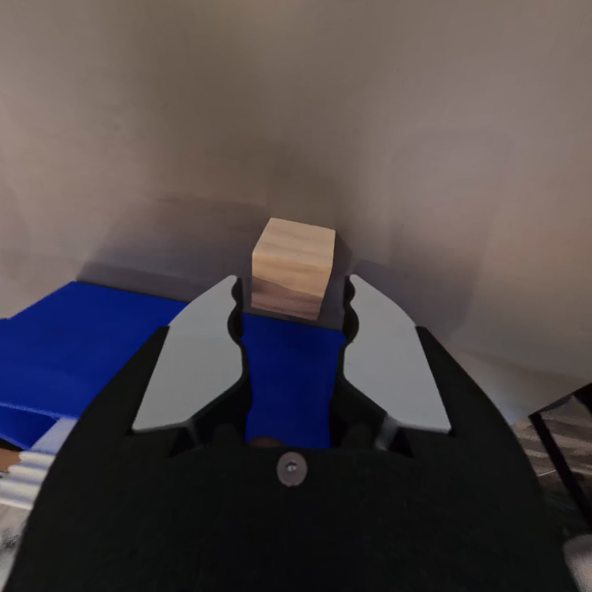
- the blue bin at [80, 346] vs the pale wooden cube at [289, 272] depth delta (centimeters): 3.6
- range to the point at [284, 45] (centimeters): 9.7
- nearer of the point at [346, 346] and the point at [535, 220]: point at [346, 346]
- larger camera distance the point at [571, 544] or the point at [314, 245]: point at [571, 544]
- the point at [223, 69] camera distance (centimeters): 10.5
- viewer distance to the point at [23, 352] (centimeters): 15.0
